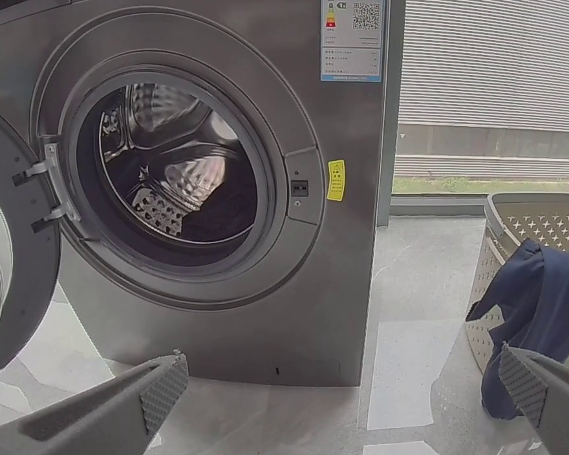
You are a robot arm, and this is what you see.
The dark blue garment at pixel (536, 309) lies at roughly 16.0 in from the camera.
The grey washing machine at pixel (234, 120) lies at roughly 15.2 in from the camera.
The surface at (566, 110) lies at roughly 38.6 in from the camera.
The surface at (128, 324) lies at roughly 25.0 in from the camera.
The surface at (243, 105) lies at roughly 15.0 in from the camera.
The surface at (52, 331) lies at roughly 32.7 in from the camera.
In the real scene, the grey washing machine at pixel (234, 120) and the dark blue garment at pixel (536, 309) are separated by 19.6 in, point to point.
